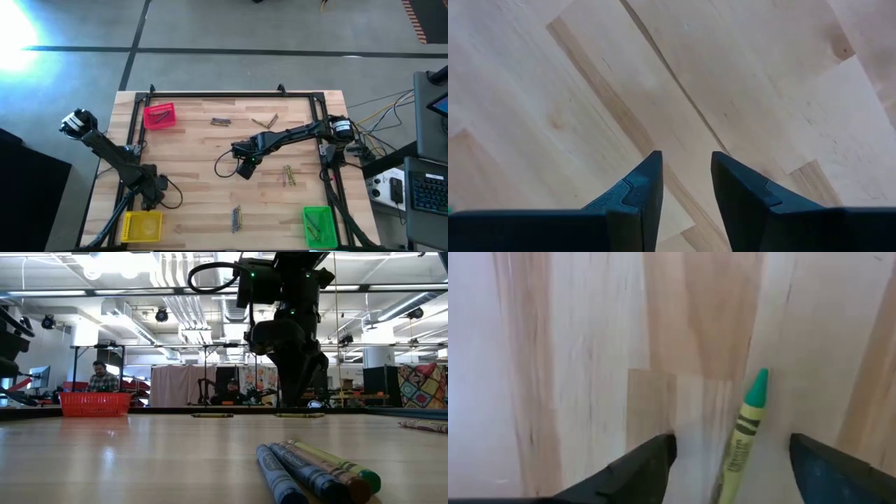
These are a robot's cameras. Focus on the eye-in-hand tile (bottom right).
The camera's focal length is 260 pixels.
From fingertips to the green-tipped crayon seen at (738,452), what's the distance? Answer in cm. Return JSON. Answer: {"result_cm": 1.1}
